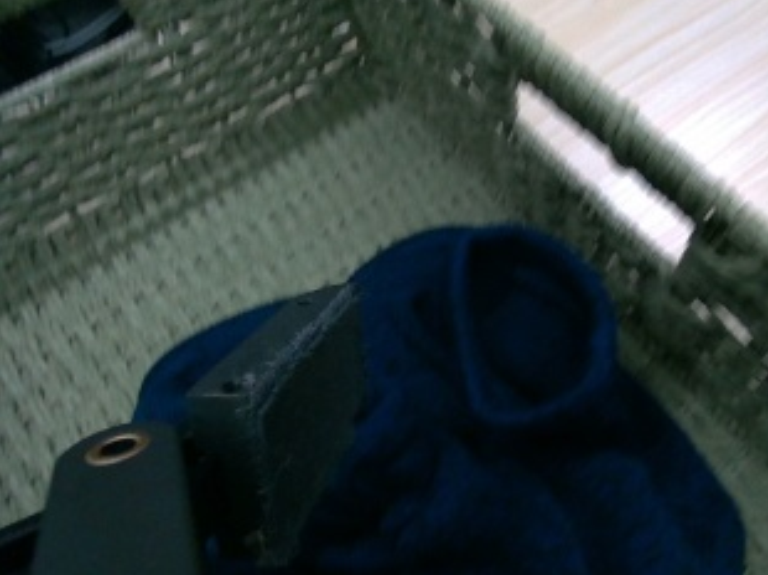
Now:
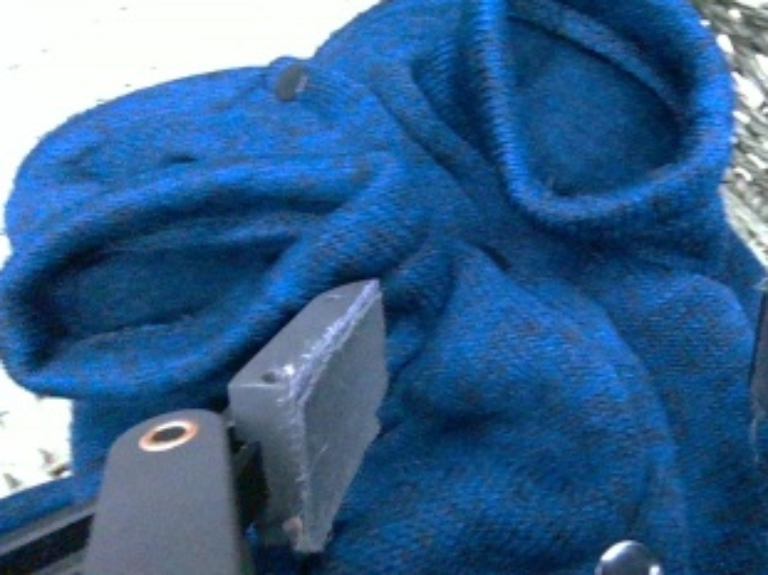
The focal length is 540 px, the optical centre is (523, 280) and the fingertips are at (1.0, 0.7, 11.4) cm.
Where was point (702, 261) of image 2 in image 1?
[613, 442]
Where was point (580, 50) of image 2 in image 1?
[527, 290]
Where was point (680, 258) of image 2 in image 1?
[596, 442]
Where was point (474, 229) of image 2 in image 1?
[455, 419]
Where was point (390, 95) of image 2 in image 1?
[399, 321]
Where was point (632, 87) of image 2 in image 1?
[564, 313]
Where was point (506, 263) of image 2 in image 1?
[475, 447]
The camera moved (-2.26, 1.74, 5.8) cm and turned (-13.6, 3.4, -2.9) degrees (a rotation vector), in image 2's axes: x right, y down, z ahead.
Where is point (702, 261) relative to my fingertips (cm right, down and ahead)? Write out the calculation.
In image 1: (613, 442)
Lens distortion: small
Without the rotation = (613, 442) rotated by (13.6, -3.4, 2.9) degrees = (572, 312)
Disparity in x = 572 - 702 = -130 px
Pixels from centre = 572 - 523 = 49 px
Depth = (focal length · move right - pixels from centre · move ahead) / disparity = (540 · (-2.26) - 49 · 5.8) / (-130) = (-1220.4 - 284.2) / (-130) = -1504.6 / (-130) = 11.6 cm
Right of the camera = (x - centre x) · depth / focal length = (702 - 523) · 11.6 / 540 = 3.8 cm
Down from the camera = (y - centre y) · depth / focal length = (261 - 280) · 11.6 / 540 = -0.4 cm
From the fingertips = (right, down, depth) - fingertips = (3.8, -0.4, 11.6) - (1.0, 0.7, 11.4) = (2.8, -1.1, 0.2) cm
Between the fingers? maybe
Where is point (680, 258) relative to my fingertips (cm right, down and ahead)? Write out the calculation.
In image 1: (596, 442)
Lens distortion: small
Without the rotation = (596, 442) rotated by (13.6, -3.4, 2.9) degrees = (556, 311)
Disparity in x = 556 - 680 = -124 px
Pixels from centre = 556 - 523 = 33 px
Depth = (focal length · move right - pixels from centre · move ahead) / disparity = (540 · (-2.26) - 33 · 5.8) / (-124) = (-1220.4 - 191.4) / (-124) = -1411.8 / (-124) = 11.4 cm
Right of the camera = (x - centre x) · depth / focal length = (680 - 523) · 11.4 / 540 = 3.3 cm
Down from the camera = (y - centre y) · depth / focal length = (258 - 280) · 11.4 / 540 = -0.5 cm
From the fingertips = (right, down, depth) - fingertips = (3.3, -0.5, 11.4) - (1.0, 0.7, 11.4) = (2.3, -1.2, 0.0) cm
Between the fingers? maybe
